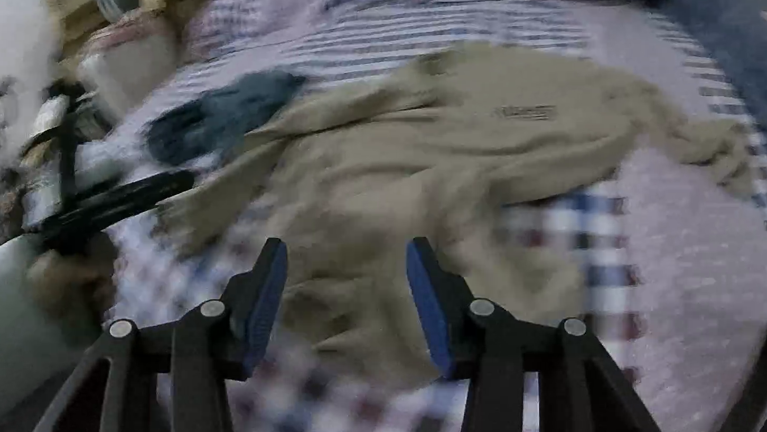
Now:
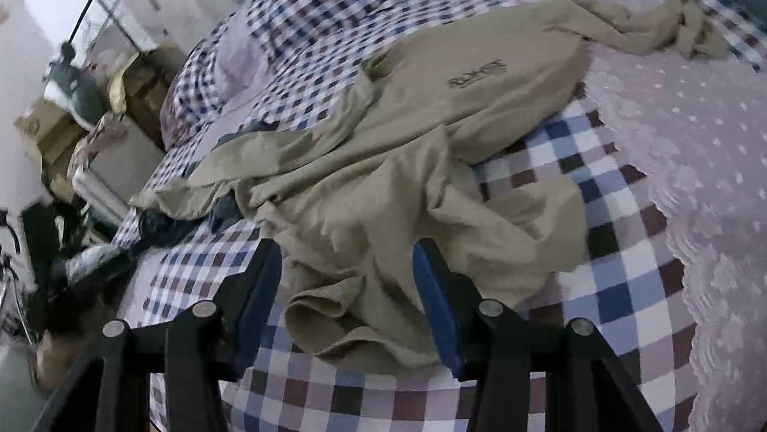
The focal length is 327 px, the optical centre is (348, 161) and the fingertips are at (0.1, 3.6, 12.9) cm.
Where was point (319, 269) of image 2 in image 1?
[324, 261]
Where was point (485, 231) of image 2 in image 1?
[496, 283]
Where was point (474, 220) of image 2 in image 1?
[489, 268]
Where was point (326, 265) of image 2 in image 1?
[332, 257]
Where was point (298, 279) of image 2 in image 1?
[303, 266]
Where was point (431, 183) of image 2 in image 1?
[456, 212]
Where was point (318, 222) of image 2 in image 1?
[333, 207]
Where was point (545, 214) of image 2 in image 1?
[549, 286]
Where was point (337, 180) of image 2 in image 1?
[360, 167]
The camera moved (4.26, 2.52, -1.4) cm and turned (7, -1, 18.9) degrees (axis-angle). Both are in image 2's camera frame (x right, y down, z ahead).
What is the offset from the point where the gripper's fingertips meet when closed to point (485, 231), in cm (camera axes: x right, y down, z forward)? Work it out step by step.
Match in image 1: (496, 283)
Lens distortion: too large to triangulate
Depth: about 20.3 cm
Right of the camera: about 9.3 cm
Down from the camera: about 4.7 cm
From the fingertips = (right, down, depth) - fingertips = (9.3, 4.7, 20.3) - (0.1, 3.6, 12.9) = (9.2, 1.1, 7.4) cm
Would the fingertips close on that exact spot? no
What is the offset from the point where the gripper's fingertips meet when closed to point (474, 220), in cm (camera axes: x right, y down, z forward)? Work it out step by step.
Match in image 1: (489, 268)
Lens distortion: too large to triangulate
Depth: about 21.4 cm
Right of the camera: about 8.8 cm
Down from the camera: about 4.1 cm
From the fingertips = (right, down, depth) - fingertips = (8.8, 4.1, 21.4) - (0.1, 3.6, 12.9) = (8.7, 0.5, 8.5) cm
Would the fingertips close on that exact spot? no
